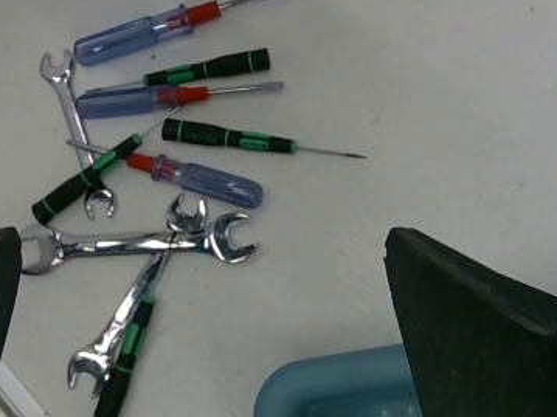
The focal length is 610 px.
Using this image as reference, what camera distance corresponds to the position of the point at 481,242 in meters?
0.418

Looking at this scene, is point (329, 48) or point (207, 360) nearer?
point (207, 360)

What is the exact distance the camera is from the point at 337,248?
0.425m

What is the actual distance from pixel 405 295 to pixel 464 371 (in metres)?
0.030

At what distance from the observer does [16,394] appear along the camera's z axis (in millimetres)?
425

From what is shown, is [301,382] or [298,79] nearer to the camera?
[301,382]

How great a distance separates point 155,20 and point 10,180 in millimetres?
169

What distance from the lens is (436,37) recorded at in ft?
1.471

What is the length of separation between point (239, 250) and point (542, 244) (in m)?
0.196

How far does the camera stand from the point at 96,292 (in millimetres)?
433

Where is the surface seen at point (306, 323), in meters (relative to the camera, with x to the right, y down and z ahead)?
(0.017, 0.075, 0.417)

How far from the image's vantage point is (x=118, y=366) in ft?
1.342

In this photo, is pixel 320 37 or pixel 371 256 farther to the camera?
pixel 320 37

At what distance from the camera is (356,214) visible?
1.406ft

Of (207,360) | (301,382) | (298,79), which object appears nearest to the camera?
(301,382)

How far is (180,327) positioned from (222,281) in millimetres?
43

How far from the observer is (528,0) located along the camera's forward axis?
448 millimetres

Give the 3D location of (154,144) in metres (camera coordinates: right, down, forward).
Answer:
(-0.093, -0.047, 0.448)

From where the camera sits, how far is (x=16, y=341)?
0.431 meters

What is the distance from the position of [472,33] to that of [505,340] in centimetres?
39.3

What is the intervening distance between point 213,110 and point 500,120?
20.1 cm

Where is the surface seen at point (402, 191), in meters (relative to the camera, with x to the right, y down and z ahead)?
(0.083, -0.012, 0.429)

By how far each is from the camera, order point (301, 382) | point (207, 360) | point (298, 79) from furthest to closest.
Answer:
1. point (298, 79)
2. point (207, 360)
3. point (301, 382)
